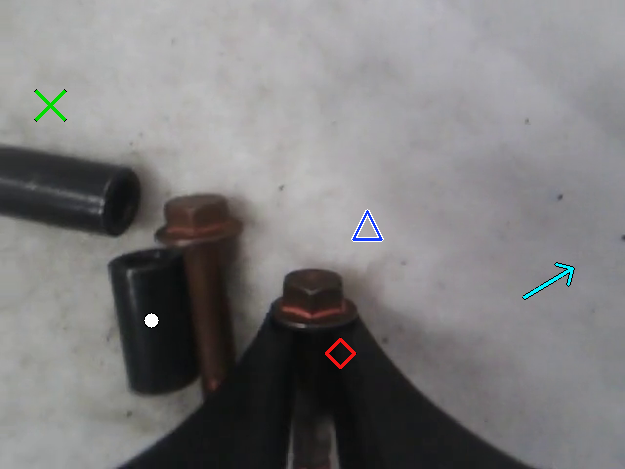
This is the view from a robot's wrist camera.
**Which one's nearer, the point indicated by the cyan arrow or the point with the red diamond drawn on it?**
the point with the red diamond drawn on it

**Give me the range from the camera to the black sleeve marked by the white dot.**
11.9 centimeters

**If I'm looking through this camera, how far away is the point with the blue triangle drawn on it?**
12.6 centimeters

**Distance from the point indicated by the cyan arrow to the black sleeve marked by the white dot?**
10.8 centimeters

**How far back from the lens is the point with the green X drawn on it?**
12.5 centimeters

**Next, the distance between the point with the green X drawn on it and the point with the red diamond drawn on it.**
9.6 centimeters

